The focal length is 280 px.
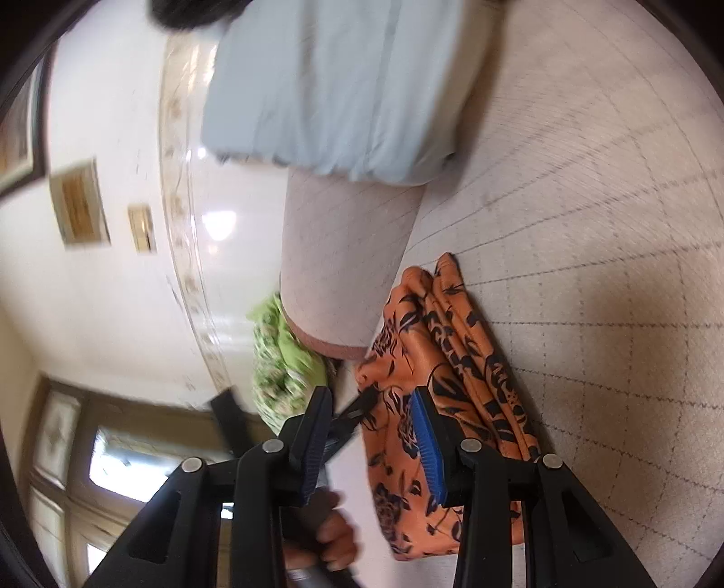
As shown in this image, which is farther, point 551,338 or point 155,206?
point 155,206

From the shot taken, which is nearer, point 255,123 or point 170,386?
point 255,123

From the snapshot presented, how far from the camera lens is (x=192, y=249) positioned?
28.14 inches

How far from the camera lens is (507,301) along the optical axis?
219mm

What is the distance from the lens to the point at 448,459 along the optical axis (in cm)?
7.3

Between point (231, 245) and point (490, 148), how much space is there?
0.728m

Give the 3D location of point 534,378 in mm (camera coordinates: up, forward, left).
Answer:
(-46, 180, -129)

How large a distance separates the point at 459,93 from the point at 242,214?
0.653 m

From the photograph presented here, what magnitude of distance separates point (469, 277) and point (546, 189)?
0.422 ft

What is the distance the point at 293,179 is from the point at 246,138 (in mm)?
158

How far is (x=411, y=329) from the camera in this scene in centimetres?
24.9

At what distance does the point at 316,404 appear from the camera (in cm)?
10.8

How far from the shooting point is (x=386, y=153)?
0.653ft

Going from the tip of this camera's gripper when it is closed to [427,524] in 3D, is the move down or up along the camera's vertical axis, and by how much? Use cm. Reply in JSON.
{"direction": "down", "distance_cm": 14.4}

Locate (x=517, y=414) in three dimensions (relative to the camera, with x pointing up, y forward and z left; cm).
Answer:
(-6.7, 16.4, -10.6)

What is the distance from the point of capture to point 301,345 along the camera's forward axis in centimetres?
65.5

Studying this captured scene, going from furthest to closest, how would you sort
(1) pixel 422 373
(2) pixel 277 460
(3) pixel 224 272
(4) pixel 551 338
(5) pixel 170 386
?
(5) pixel 170 386, (3) pixel 224 272, (1) pixel 422 373, (4) pixel 551 338, (2) pixel 277 460

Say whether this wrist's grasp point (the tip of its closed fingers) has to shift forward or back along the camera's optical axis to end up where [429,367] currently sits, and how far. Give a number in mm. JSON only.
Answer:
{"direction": "forward", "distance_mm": 92}

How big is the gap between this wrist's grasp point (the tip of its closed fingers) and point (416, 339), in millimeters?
122

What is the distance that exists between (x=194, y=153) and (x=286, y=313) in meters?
0.484

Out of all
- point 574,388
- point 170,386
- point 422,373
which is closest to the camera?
point 574,388

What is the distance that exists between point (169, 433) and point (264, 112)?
1556 mm

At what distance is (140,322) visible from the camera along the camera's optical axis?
904 mm

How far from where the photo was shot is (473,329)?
8.66 inches

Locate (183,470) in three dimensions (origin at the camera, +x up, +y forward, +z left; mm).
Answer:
(-46, 60, 54)

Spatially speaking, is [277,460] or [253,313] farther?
[253,313]

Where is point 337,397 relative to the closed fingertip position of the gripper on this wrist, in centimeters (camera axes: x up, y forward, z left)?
(-18.7, 62.6, 7.8)
